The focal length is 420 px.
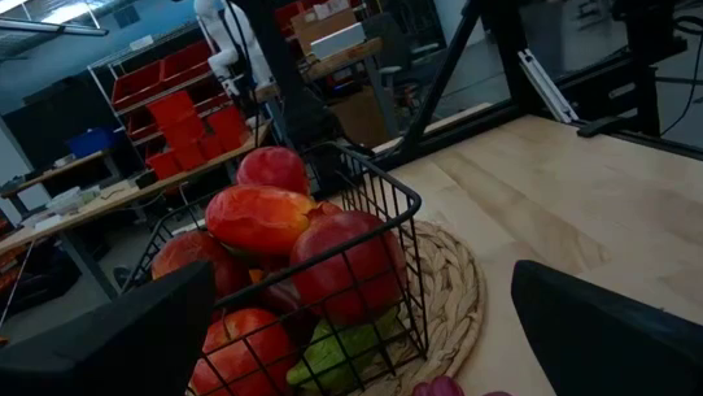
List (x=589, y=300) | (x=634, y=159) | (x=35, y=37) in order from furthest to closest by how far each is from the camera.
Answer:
1. (x=35, y=37)
2. (x=634, y=159)
3. (x=589, y=300)

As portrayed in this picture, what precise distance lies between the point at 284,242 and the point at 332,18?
8.494 feet

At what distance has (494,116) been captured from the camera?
2.534ft

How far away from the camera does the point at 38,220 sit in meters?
2.48

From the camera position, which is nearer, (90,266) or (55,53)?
(90,266)

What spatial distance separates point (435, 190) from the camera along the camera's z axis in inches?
23.83

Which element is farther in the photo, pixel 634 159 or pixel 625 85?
pixel 625 85

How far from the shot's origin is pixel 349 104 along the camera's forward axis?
2.80 metres

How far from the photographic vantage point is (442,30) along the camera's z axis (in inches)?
189.35

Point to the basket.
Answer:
(305, 270)

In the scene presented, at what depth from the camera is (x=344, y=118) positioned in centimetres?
279.4

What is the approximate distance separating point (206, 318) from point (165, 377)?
21mm

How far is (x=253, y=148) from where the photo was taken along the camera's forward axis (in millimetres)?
2239

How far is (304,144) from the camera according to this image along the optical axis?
0.72 m

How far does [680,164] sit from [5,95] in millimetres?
5869

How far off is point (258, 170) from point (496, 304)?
0.25m

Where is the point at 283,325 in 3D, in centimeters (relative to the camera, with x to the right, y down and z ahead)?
(-4.9, 9.1, 29.8)

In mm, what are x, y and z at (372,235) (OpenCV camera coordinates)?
(12, 22, 248)
